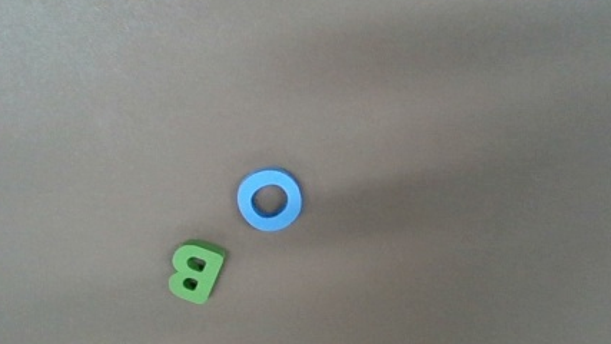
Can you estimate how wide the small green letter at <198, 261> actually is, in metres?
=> roughly 0.024 m
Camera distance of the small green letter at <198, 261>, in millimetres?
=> roughly 298 mm
